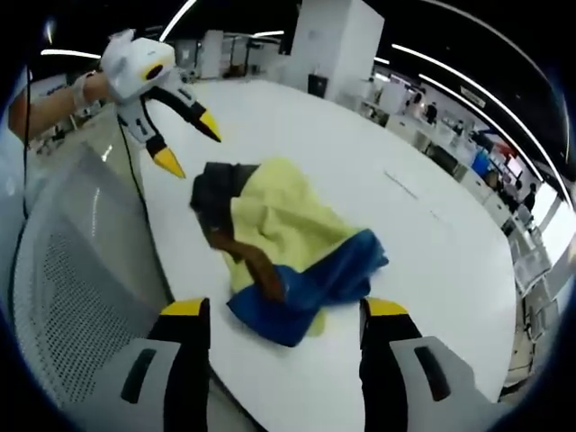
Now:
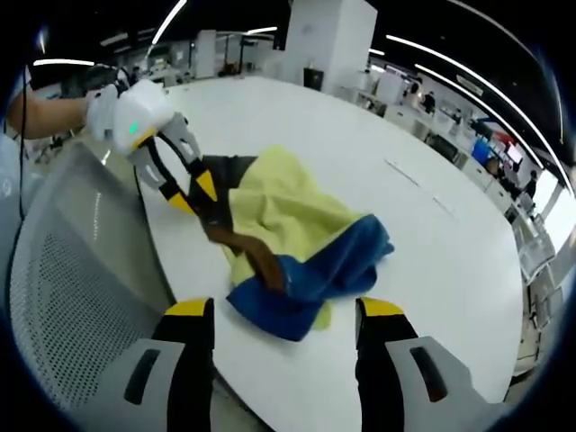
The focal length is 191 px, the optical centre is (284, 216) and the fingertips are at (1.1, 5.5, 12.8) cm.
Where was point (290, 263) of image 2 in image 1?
[288, 273]
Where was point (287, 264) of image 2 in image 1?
[285, 273]
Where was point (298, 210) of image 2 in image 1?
[298, 221]
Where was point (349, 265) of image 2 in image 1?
[345, 277]
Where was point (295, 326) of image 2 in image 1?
[291, 333]
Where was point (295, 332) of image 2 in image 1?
[291, 338]
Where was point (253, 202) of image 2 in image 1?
[254, 211]
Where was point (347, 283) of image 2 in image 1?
[342, 294]
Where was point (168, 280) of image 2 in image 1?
[168, 281]
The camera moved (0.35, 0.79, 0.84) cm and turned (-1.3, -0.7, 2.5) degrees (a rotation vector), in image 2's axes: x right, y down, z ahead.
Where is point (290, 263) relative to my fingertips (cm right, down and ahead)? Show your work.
In image 1: (288, 273)
Lens distortion: small
Corrected for the turn = (288, 273) rotated by (1.3, 0.7, -2.5) degrees = (293, 268)
Parallax in y = 268 - 263 = 5 px, too small to triangulate
Estimated depth: about 18.8 cm
Right of the camera: about 0.6 cm
Down from the camera: about 4.8 cm
From the fingertips = (right, down, depth) - fingertips = (0.6, 4.8, 18.8) - (1.1, 5.5, 12.8) = (-0.5, -0.7, 6.0) cm
Is that point where the fingertips would close? no
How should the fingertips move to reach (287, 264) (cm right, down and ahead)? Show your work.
In image 1: (285, 273)
Lens distortion: small
Corrected for the turn = (285, 273) rotated by (1.3, 0.7, -2.5) degrees = (290, 268)
Parallax in y = 268 - 264 = 4 px, too small to triangulate
Estimated depth: about 18.6 cm
Right of the camera = (x - centre x) * depth / focal length = (287 - 284) * 18.6 / 191 = 0.3 cm
Down from the camera = (y - centre y) * depth / focal length = (264 - 216) * 18.6 / 191 = 4.7 cm
From the fingertips = (right, down, depth) - fingertips = (0.3, 4.7, 18.6) - (1.1, 5.5, 12.8) = (-0.8, -0.8, 5.8) cm
Is that point where the fingertips would close? no
